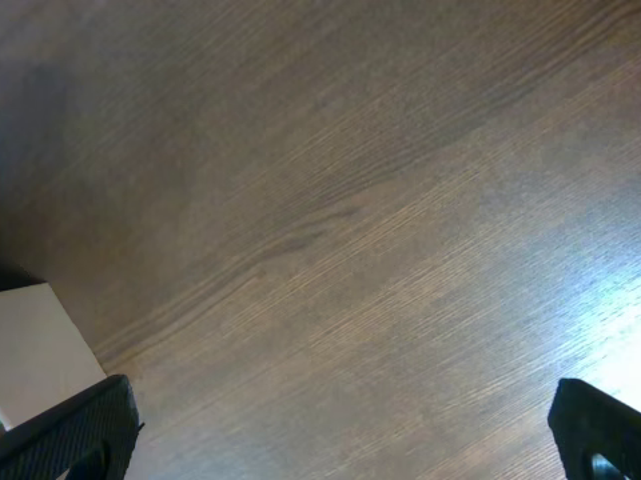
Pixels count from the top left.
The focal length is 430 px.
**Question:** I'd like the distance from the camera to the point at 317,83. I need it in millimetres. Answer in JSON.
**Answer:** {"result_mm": 361}

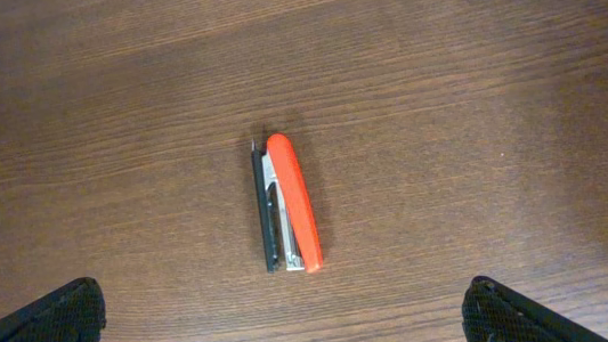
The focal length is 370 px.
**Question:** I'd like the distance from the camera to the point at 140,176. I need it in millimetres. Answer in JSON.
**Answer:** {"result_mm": 317}

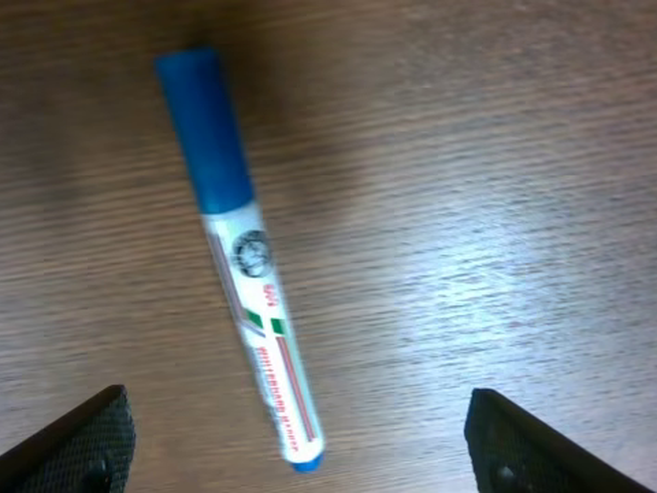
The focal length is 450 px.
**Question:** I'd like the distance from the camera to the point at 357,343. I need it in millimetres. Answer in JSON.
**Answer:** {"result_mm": 150}

